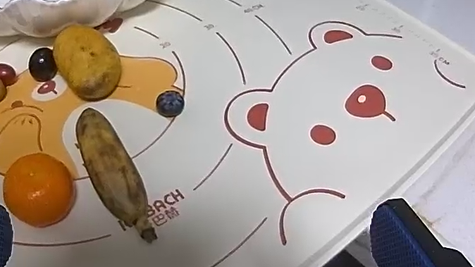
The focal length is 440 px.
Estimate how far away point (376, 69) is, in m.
0.363
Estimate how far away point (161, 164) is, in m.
0.292
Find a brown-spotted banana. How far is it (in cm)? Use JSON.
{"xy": [112, 163], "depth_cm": 26.2}
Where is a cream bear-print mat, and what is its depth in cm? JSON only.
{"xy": [361, 154], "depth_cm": 29.2}
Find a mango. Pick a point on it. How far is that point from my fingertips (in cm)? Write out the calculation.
Where the fingertips would meet: at (193, 195), depth ≈ 12.9 cm
Mango: at (87, 61), depth ≈ 33.0 cm
Forward = object depth − fingertip depth = 33.0 − 12.9 = 20.1 cm
Right of the fingertips ≈ -8.0 cm
Down from the fingertips ≈ -4.7 cm
Straight-line distance = √(forward² + right² + down²) = √(20.1² + (-8.0)² + (-4.7)²) = 22.1 cm
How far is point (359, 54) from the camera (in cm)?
37.9
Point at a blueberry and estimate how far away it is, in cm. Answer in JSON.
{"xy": [170, 103], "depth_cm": 32.0}
